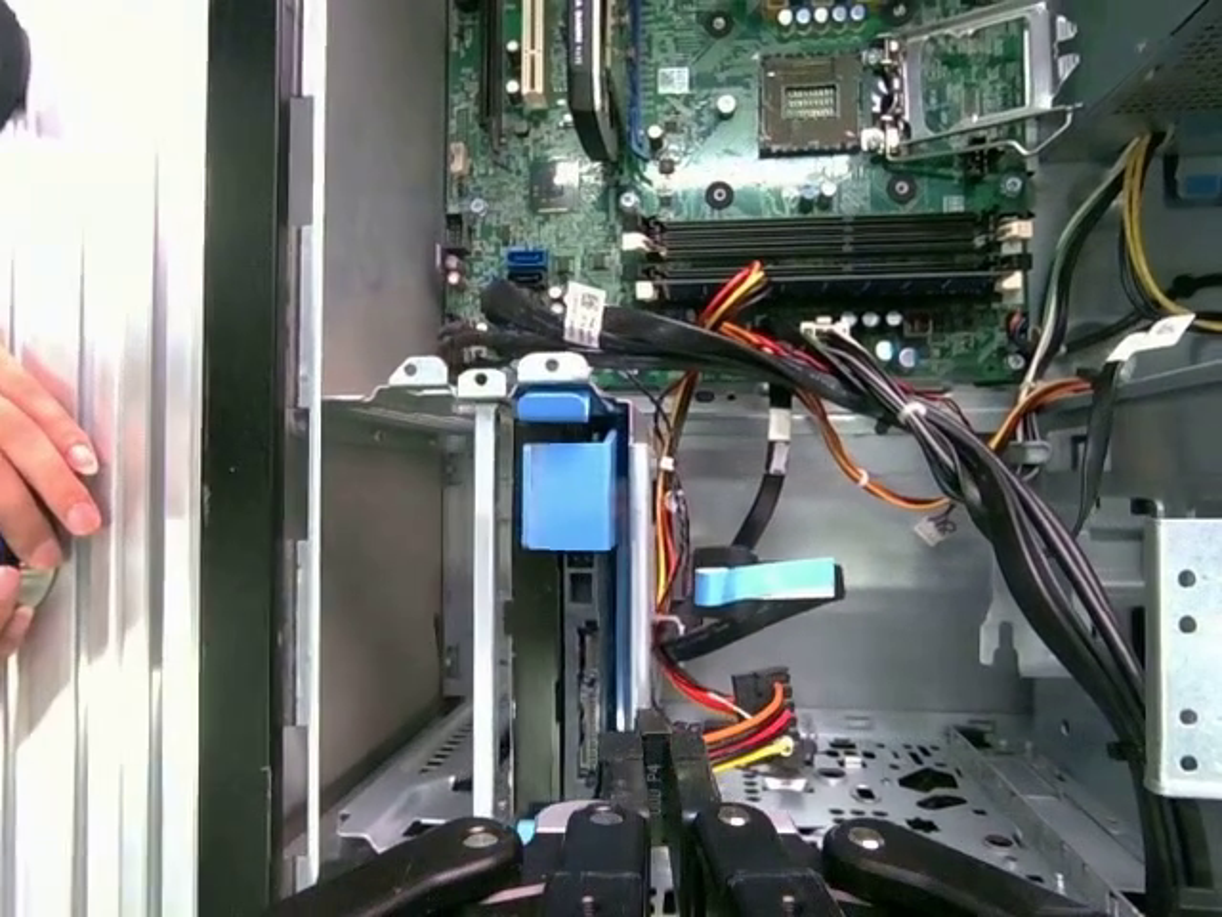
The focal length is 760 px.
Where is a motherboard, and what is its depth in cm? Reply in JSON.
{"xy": [646, 148], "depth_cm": 32.3}
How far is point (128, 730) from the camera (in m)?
0.369
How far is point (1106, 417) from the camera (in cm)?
23.3
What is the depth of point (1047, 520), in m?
0.226
